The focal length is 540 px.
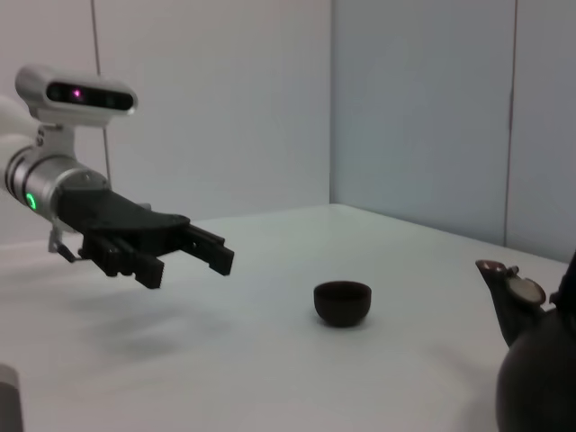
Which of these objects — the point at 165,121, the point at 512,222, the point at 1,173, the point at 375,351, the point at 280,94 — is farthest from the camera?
the point at 280,94

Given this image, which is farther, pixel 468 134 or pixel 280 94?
pixel 280 94

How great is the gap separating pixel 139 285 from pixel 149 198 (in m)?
0.290

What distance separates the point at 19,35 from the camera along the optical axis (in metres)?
0.722

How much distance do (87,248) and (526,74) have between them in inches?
21.13

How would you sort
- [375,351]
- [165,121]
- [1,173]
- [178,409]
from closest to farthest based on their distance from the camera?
[178,409]
[375,351]
[1,173]
[165,121]

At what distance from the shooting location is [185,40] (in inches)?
32.85

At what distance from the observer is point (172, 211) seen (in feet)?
2.864

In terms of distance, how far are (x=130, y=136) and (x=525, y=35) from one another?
0.554 metres

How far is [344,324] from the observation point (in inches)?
18.20

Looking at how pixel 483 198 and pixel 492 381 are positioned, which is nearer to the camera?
pixel 492 381

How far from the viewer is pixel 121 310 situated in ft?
1.693

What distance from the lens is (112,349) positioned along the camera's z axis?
1.426ft

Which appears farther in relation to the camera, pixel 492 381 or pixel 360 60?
pixel 360 60

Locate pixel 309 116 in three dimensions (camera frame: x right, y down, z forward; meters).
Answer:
(0.027, -0.180, 0.971)

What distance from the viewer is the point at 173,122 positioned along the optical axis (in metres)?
0.848

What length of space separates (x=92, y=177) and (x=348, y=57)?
1.896 ft

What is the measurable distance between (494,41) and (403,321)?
41.1cm

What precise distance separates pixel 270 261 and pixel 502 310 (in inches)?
15.01

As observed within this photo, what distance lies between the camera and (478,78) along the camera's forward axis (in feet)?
2.372

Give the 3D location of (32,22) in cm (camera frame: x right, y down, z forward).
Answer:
(-34.6, -25.7, 72.7)

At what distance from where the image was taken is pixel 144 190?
0.845 m

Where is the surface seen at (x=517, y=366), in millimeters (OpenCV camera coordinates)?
(108, 72, 266)
